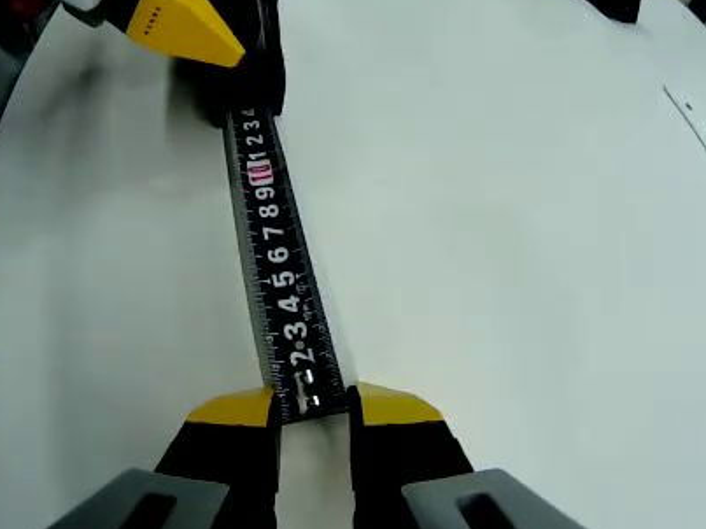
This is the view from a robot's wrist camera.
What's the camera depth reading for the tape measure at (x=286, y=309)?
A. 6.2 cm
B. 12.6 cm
B
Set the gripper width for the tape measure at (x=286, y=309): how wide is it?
2.4 cm
